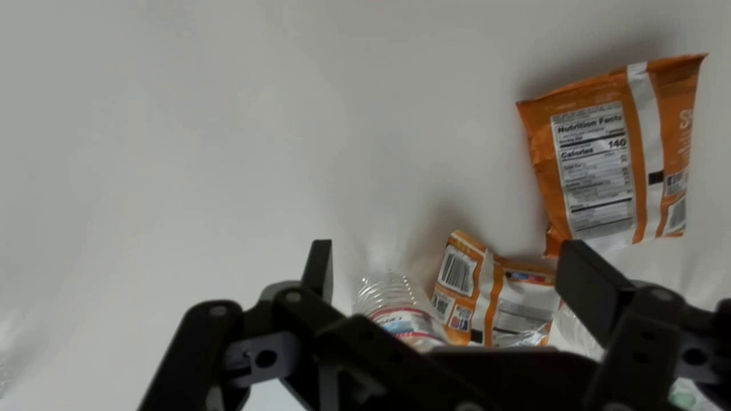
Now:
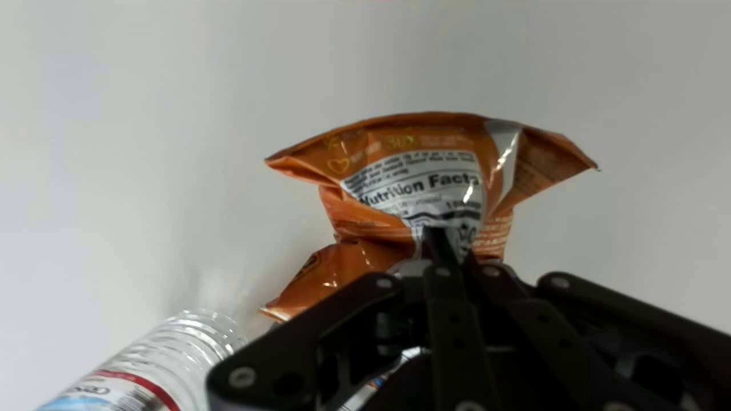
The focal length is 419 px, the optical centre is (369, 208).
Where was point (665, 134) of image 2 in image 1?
[677, 21]
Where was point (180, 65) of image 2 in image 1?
[301, 92]
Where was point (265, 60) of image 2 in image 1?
[364, 66]
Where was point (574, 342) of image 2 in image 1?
on the gripper
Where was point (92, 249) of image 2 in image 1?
[278, 255]
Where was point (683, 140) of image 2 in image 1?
[691, 21]
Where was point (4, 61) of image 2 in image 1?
[163, 135]
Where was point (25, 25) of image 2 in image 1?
[171, 101]
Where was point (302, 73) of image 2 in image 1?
[395, 66]
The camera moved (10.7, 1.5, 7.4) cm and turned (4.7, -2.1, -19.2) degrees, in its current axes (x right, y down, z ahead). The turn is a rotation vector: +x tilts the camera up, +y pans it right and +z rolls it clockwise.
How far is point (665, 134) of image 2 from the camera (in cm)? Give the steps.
Same point in image 1: (677, 21)
Lens distortion: small
Corrected for the turn = (677, 21) rotated by (-4.7, 2.1, 19.2) degrees = (733, 169)
Disparity in x = 733 - 665 = 68 px
Pixels from centre = 733 - 369 = 364 px
Depth = (focal length · move right - pixels from centre · move ahead) / disparity = (419 · 10.7 - 364 · 7.4) / 68 = (4483.3 - 2693.6) / 68 = 1789.7 / 68 = 26.3 cm
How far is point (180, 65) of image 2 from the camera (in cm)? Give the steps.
Same point in image 1: (301, 92)
Lens distortion: small
Corrected for the turn = (301, 92) rotated by (-4.7, 2.1, 19.2) degrees = (353, 115)
Disparity in x = 353 - 180 = 173 px
Pixels from centre = 353 - 369 = -16 px
Depth = (focal length · move right - pixels from centre · move ahead) / disparity = (419 · 10.7 - (-16) · 7.4) / 173 = (4483.3 - (-118.4)) / 173 = 4601.7 / 173 = 26.6 cm
